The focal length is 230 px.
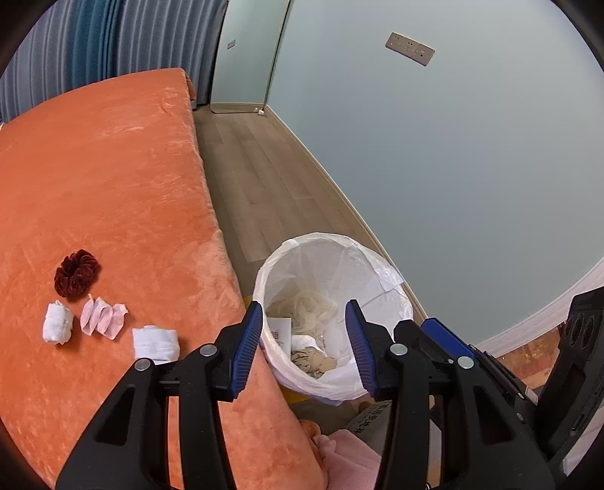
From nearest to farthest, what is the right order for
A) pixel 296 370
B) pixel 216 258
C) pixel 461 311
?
1. pixel 296 370
2. pixel 216 258
3. pixel 461 311

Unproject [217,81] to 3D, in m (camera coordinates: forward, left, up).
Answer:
(1.413, 0.675, 1.288)

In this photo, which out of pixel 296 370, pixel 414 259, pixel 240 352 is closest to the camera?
pixel 240 352

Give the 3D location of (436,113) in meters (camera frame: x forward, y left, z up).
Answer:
(0.675, -0.507, 0.501)

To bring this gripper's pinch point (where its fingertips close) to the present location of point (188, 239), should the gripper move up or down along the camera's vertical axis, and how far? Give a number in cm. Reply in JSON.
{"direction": "up", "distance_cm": 4.2}

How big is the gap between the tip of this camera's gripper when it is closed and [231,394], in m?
0.072

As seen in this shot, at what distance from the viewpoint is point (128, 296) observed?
24.4 centimetres

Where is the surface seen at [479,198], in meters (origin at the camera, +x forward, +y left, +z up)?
(0.635, -0.620, 0.165)

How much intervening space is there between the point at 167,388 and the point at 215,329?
0.719ft

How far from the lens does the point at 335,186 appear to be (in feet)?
4.156

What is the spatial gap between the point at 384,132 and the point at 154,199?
3.086 ft

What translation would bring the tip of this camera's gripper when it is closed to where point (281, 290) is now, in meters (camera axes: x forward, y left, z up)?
(0.301, 0.041, -0.050)

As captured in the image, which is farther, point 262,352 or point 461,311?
point 461,311

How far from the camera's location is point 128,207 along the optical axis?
1.056 ft

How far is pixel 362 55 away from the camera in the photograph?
83.7 cm

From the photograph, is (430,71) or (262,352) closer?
(262,352)

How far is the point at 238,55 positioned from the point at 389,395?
2.043m

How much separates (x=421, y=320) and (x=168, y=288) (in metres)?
1.006

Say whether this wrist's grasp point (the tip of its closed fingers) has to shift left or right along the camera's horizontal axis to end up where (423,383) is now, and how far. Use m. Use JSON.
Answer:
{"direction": "right", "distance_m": 0.039}

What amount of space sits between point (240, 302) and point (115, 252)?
21.5 centimetres

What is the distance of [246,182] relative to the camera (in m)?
1.164

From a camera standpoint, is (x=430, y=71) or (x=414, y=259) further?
(x=414, y=259)

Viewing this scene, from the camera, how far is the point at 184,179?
406 millimetres

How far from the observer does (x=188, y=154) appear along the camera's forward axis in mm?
461

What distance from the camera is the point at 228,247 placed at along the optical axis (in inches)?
35.38

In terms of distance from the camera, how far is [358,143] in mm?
1054

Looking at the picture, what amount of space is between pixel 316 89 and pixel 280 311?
4.277ft
